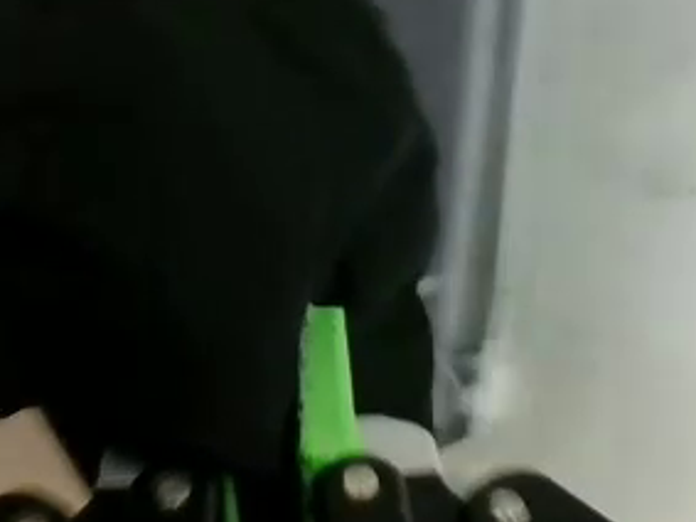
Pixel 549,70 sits 174.4 cm from the camera.
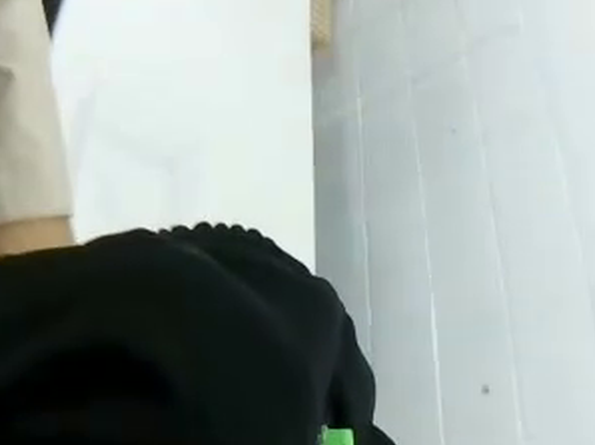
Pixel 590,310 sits 137.5 cm from the camera.
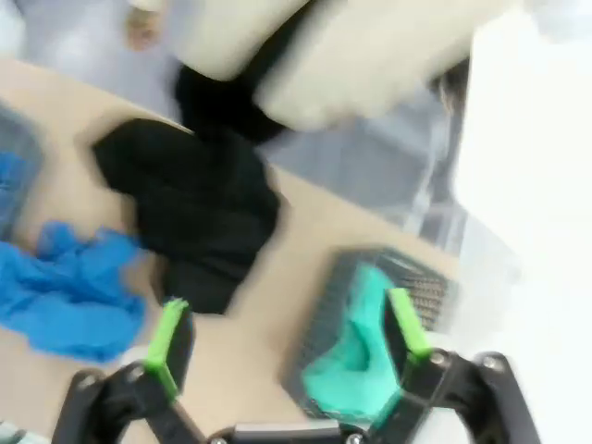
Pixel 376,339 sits 43.8 cm from the camera.
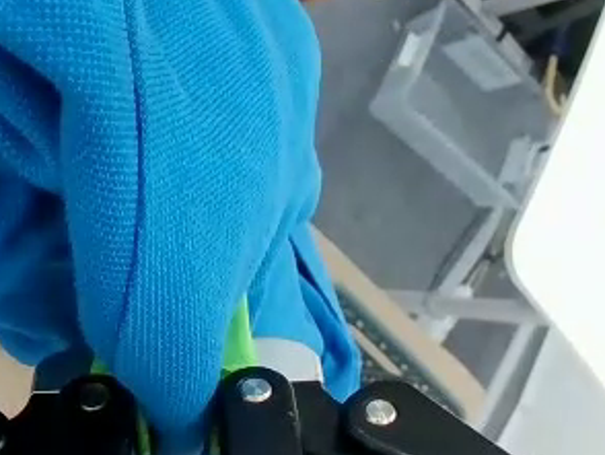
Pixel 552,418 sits 199.8 cm from the camera.
